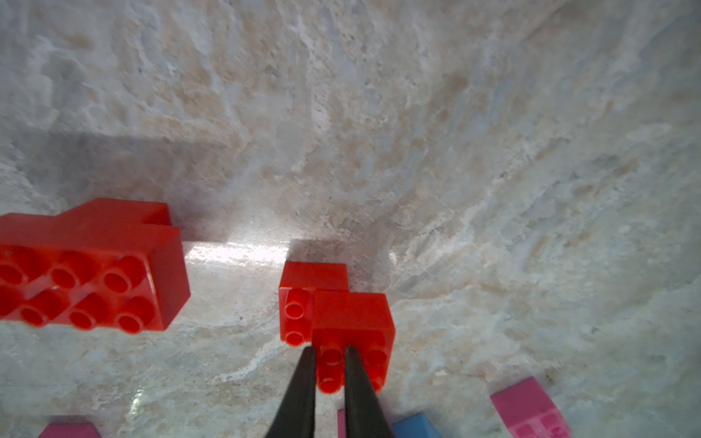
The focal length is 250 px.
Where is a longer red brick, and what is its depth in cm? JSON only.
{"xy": [90, 280], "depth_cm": 8.1}
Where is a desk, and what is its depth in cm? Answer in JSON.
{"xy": [493, 189], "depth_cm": 11.6}
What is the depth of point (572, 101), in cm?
10.2
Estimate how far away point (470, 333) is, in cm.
14.9
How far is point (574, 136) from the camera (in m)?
0.108
